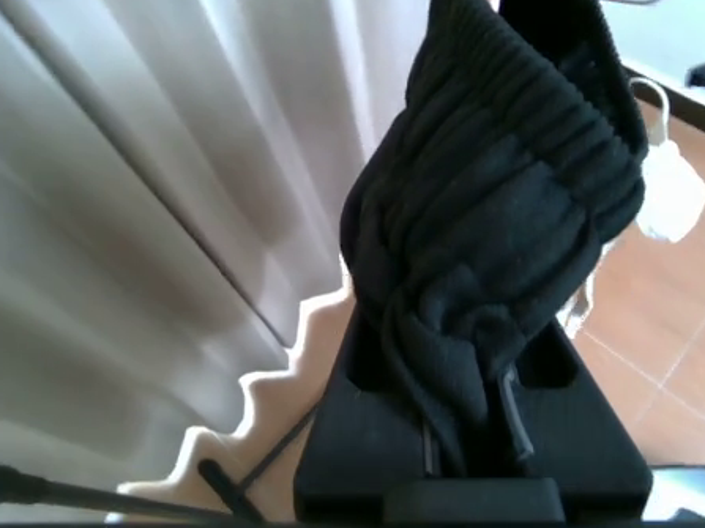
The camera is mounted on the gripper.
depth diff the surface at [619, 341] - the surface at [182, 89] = 1.9 ft
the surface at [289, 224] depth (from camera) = 3.5 ft
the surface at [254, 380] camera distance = 4.5 ft
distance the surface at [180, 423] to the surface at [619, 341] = 3.6 ft
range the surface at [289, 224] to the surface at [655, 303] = 3.3 ft
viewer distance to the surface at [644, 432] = 3.8 ft
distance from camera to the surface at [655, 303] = 4.3 ft
